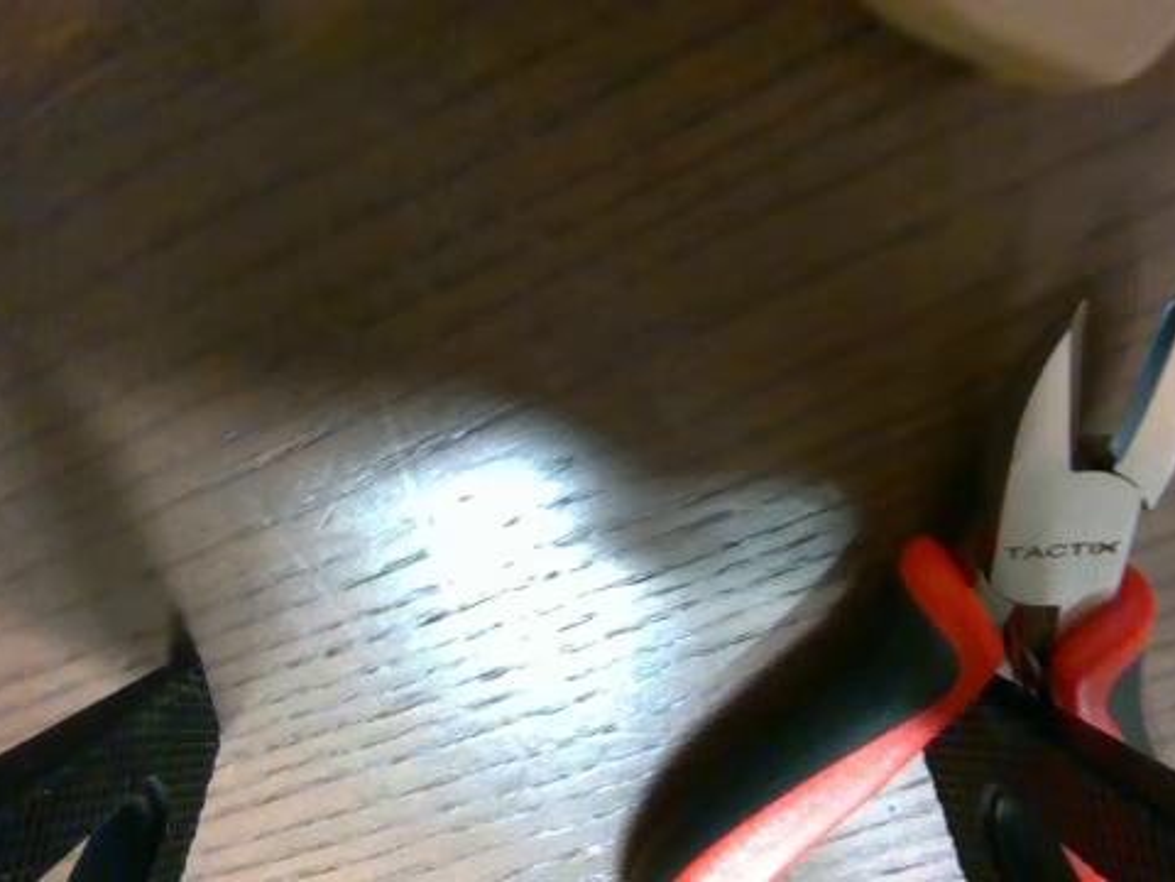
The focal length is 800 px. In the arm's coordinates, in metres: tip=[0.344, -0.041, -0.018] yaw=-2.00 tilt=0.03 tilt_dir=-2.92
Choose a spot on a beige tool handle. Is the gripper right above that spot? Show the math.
Beige tool handle: at (1053, 45)
Going straight down, the gripper lands at: (563, 724)
Error right in the image: about 0.030 m
Error up in the image: about 0.073 m
Image right, in the arm's axes = (cos(yaw), sin(yaw)) = (cos(-2.00), sin(-2.00)) = (-0.416, -0.909)
Image up, in the arm's axes = (-sin(yaw), cos(yaw)) = (0.909, -0.416)
Move = error right * image right + error up * image up = 0.030 * (-0.416, -0.909) + 0.073 * (0.909, -0.416) = (0.054, -0.058) m
Goal = tip + move = (0.344, -0.041) + (0.054, -0.058) = (0.398, -0.099) m
Distance to move = sqrt(0.054^2 + (-0.058)^2) = 0.079 m
Lined up (within 0.02 m)? 0.079 >= 0.02, so no
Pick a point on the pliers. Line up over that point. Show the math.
Pliers: at (1031, 599)
Going straight down, the gripper lands at: (563, 724)
Error right in the image: about 0.046 m
Error up in the image: about 0.024 m
Image right, in the arm's axes = (cos(yaw), sin(yaw)) = (cos(-2.00), sin(-2.00)) = (-0.416, -0.909)
Image up, in the arm's axes = (-sin(yaw), cos(yaw)) = (0.909, -0.416)
Move = error right * image right + error up * image up = 0.046 * (-0.416, -0.909) + 0.024 * (0.909, -0.416) = (0.003, -0.052) m
Goal = tip + move = (0.344, -0.041) + (0.003, -0.052) = (0.347, -0.093) m
Distance to move = sqrt(0.003^2 + (-0.052)^2) = 0.052 m
Lined up already (within 0.02 m)? 0.052 >= 0.02, so no
